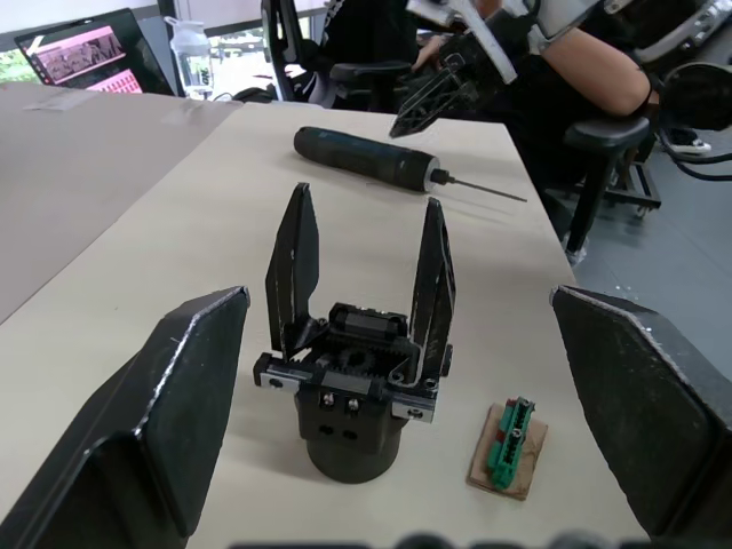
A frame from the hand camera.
Looking through the camera, the point at 94,229 is about 37.5 centimeters away.
In camera coordinates, the point at 652,502 has a depth of 6.8 centimeters.
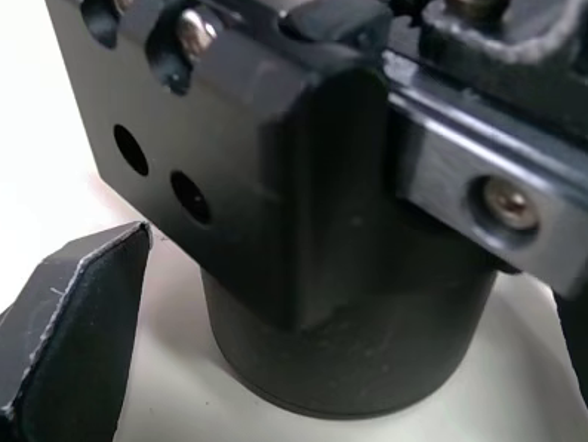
Looking through the camera, the point at 381,398 is about 8.4 centimeters away.
In camera coordinates, the point at 142,146 has a depth of 6.2 centimeters.
